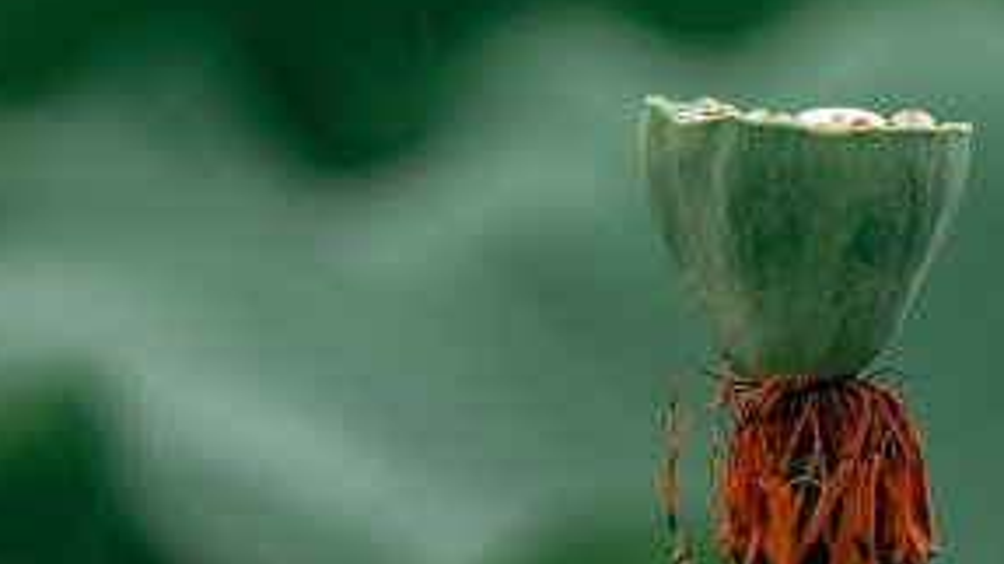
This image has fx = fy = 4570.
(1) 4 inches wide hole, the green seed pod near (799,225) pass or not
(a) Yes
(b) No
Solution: a
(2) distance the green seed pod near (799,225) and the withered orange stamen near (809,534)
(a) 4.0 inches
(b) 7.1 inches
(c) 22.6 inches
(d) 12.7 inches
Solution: a
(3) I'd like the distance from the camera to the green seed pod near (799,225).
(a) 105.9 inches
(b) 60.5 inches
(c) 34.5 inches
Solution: c
